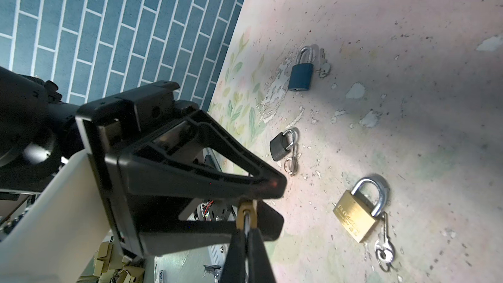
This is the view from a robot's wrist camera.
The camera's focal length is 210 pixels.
Suppose a depth sensor's output is colored so far things are bright and near things are dark. Which of the brass padlock @ (359, 218) or the small black padlock @ (281, 145) shows up brighter?
the small black padlock
With only the camera's flash lighting them and equally reflective surfaces, which should I tell someone will look brighter, the blue lock or the brass padlock @ (359, 218)?
the brass padlock
A guess about which side of the small black padlock @ (281, 145) the brass padlock @ (359, 218) is on turned out incorrect. Which side was guessed, left or right?
left
Imagine looking back at the camera from the far side of the scene. Would the small black padlock @ (281, 145) be on your right or left compared to the brass padlock @ (359, 218)?
right
